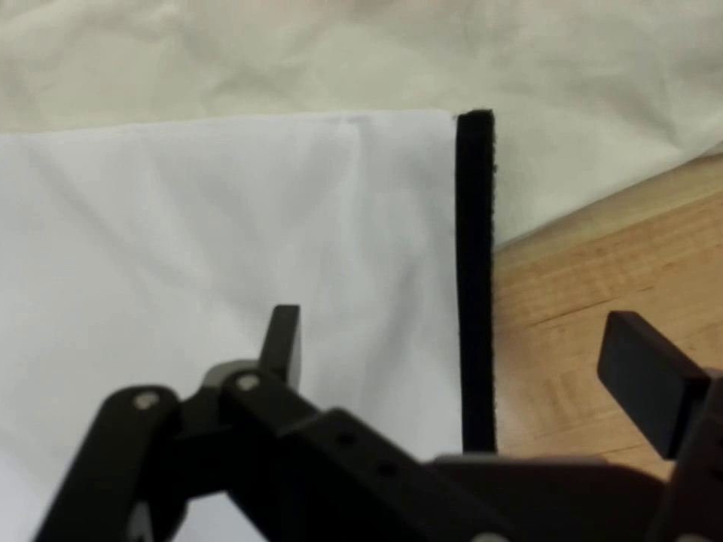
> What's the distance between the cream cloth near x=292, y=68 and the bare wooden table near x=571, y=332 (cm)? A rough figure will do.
about 16 centimetres
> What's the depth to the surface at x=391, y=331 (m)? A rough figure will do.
about 0.24 metres
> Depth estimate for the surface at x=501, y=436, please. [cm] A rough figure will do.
about 25 centimetres
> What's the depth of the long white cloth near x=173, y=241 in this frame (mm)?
about 237 millimetres
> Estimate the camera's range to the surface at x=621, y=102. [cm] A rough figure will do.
about 21 centimetres
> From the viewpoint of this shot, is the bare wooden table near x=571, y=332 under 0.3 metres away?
yep
